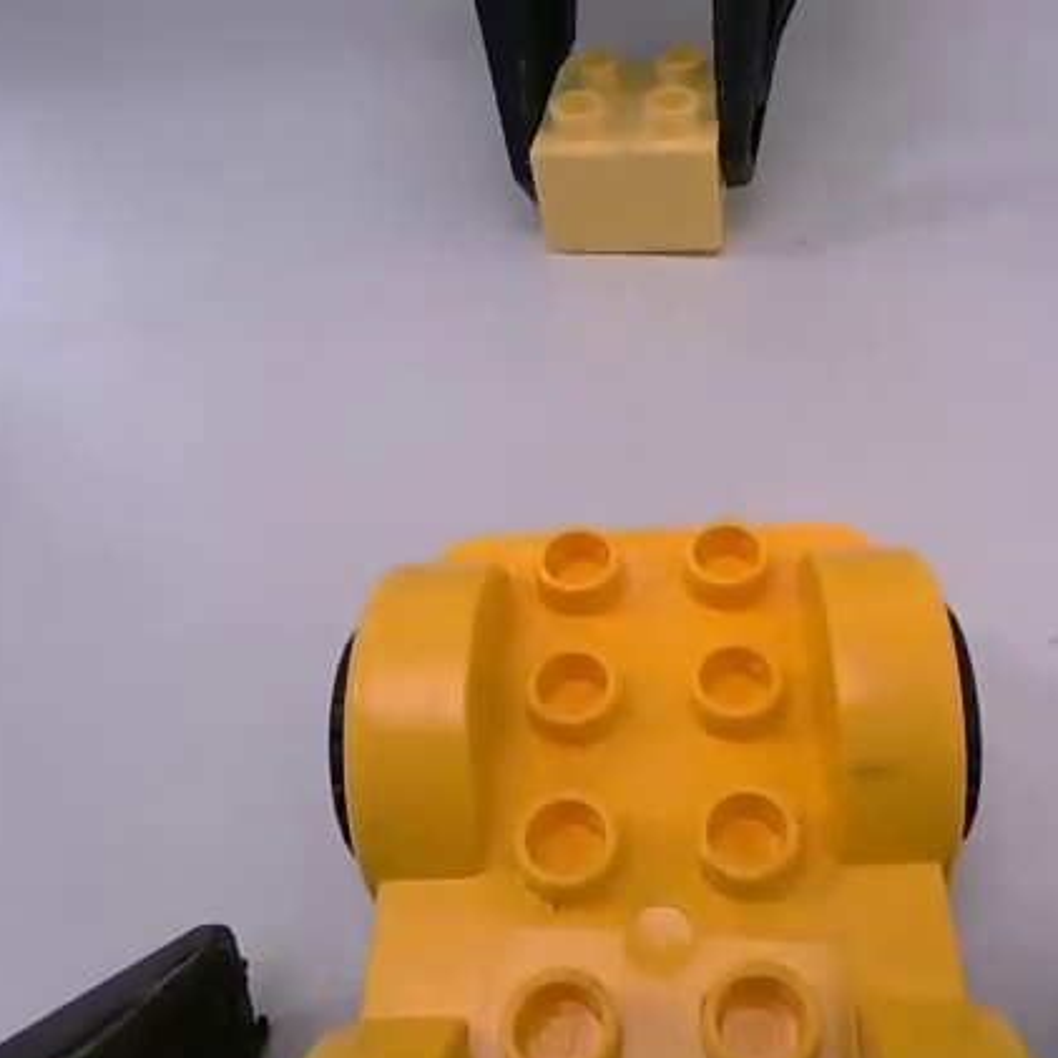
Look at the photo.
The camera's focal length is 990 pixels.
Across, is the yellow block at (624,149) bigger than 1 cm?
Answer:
Yes
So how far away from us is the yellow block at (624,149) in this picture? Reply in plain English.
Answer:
16.7 cm or so.
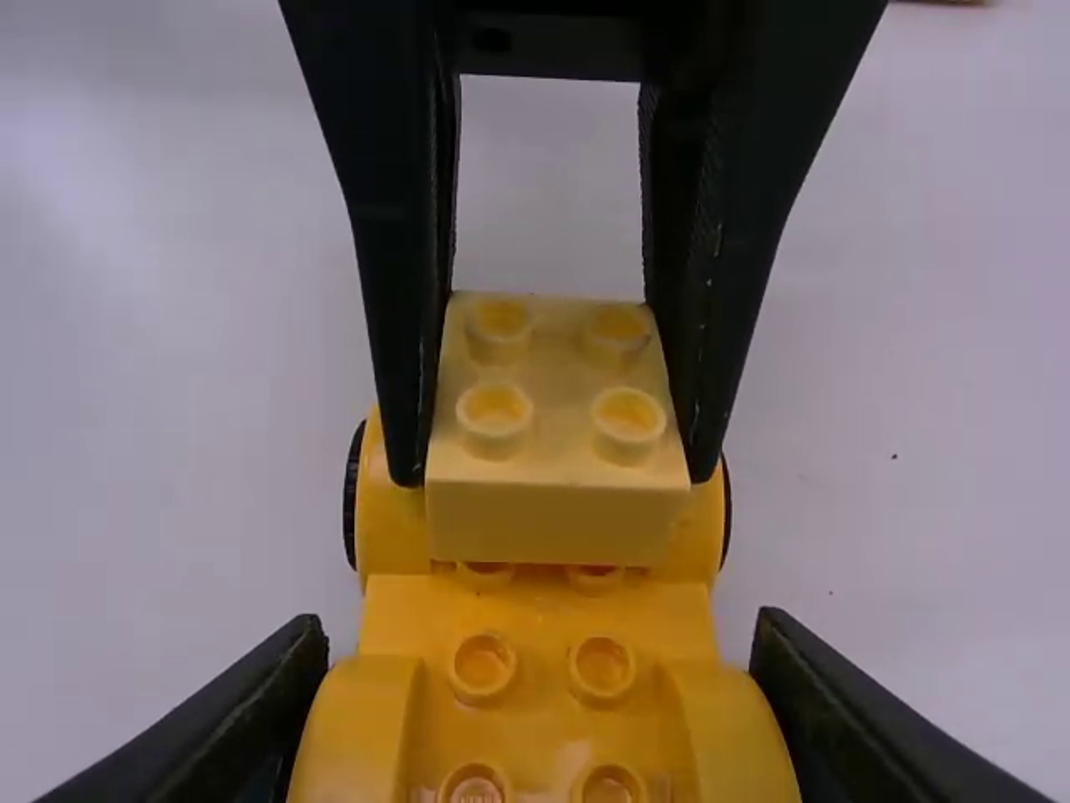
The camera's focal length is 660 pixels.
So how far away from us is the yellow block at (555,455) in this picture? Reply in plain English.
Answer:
8.4 cm or so.
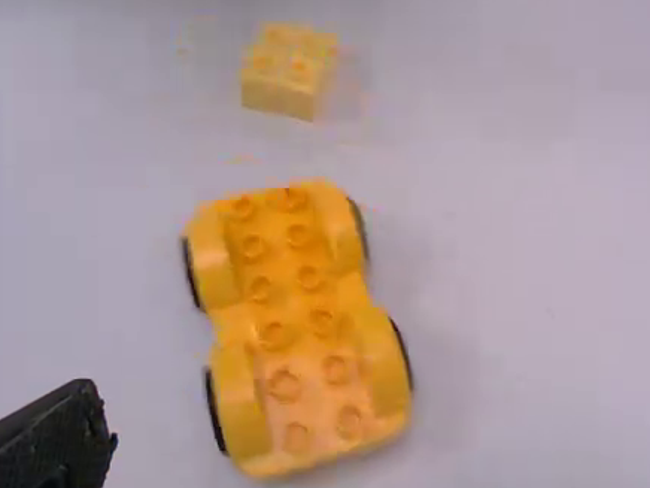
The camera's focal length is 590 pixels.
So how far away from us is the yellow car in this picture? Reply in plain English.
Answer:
18.0 cm or so.
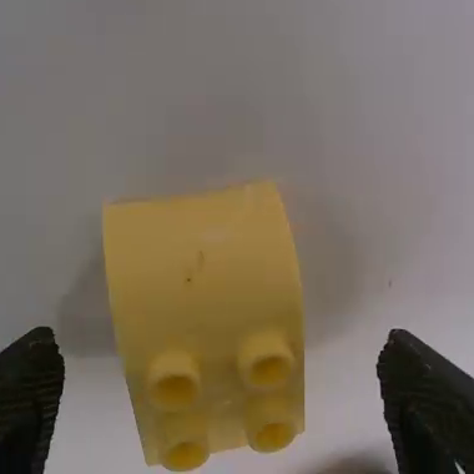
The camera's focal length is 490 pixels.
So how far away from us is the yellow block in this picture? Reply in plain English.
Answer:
7.8 cm or so.
